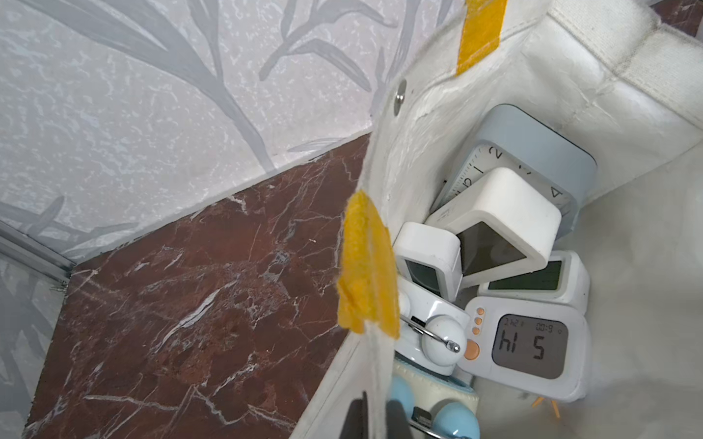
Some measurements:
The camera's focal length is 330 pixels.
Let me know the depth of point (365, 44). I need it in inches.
19.9
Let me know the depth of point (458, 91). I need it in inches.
7.5
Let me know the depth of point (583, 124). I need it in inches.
8.9
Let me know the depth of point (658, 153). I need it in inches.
8.0
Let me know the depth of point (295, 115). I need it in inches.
21.6
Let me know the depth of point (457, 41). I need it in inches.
6.1
